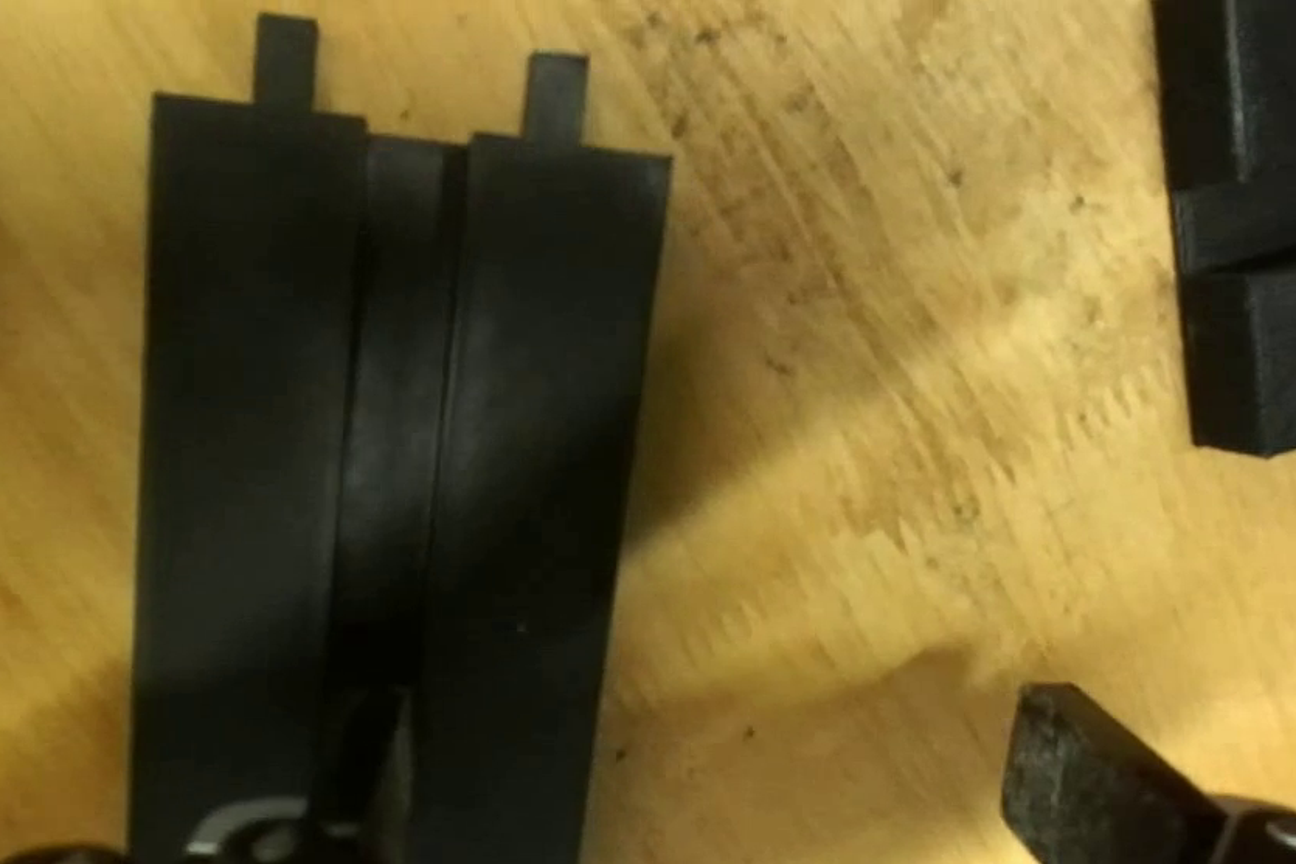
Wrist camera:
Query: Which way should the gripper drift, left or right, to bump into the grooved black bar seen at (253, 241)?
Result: left
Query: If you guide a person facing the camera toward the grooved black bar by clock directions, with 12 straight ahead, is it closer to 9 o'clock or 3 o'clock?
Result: 3 o'clock
